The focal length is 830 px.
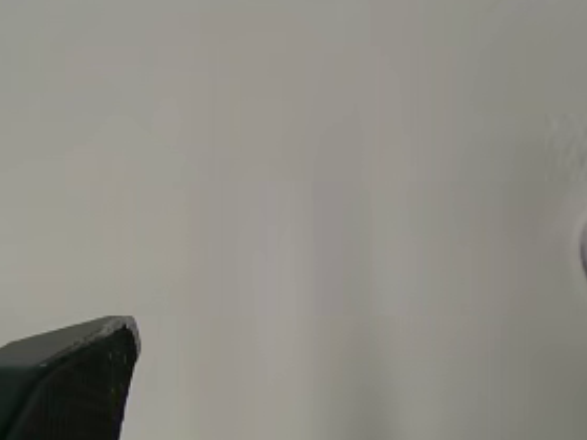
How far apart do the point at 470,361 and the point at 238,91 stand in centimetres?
12.0

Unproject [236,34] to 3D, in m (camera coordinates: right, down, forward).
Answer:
(-0.019, -0.063, 0.293)

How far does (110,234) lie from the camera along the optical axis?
0.246m

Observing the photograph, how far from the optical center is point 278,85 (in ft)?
0.905

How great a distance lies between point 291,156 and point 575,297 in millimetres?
94

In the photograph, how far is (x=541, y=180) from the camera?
242mm

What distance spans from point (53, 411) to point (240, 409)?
0.454 ft

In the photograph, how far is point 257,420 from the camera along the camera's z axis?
0.679ft

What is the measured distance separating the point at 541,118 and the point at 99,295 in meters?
0.143

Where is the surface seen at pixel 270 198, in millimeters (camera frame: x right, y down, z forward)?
(-7, -6, 248)

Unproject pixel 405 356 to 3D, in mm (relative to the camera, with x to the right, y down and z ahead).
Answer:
(29, 36, 213)

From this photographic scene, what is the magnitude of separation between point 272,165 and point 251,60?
0.047m

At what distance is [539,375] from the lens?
0.675 feet

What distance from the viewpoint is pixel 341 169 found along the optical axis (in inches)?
9.91

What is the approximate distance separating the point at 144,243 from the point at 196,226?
1.6cm

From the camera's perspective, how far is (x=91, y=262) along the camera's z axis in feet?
0.790

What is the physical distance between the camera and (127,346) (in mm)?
99

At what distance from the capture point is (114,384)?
0.094 m
